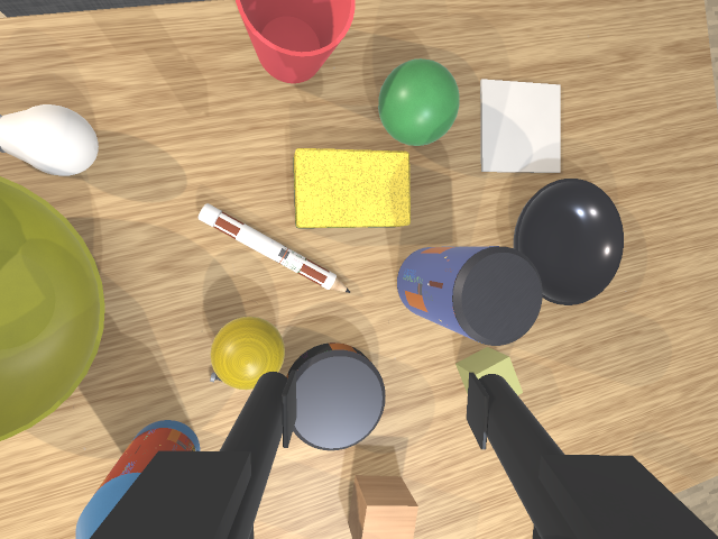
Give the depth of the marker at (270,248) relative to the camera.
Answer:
329 mm
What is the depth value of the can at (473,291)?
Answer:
254 mm
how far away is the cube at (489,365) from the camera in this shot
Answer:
358 mm
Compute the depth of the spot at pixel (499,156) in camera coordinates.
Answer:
384 mm
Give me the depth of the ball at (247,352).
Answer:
289 mm
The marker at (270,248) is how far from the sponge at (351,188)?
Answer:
83 mm
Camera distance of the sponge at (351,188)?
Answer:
326 mm
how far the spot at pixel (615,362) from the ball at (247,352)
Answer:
387 mm
